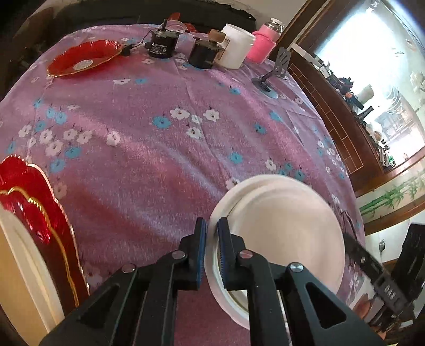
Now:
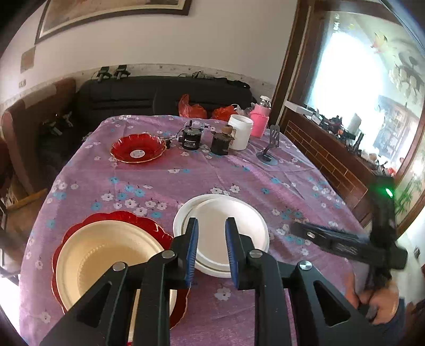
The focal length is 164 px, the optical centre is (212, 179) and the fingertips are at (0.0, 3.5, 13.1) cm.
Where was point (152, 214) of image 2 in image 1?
[67, 152]
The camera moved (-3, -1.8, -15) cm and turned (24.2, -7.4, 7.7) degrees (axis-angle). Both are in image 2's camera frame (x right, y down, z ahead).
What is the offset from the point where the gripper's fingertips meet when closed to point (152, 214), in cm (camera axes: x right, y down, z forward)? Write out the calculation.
In image 1: (67, 152)
Lens distortion: too large to triangulate
Depth by eye: about 29.6 cm
Right of the camera: about -11.5 cm
Down from the camera: about 6.7 cm
From the fingertips = (right, down, depth) - fingertips = (-11.5, 6.7, 29.6) - (0.0, 3.5, 13.1) = (-11.5, 3.2, 16.5) cm
Is that point where the fingertips would close? no
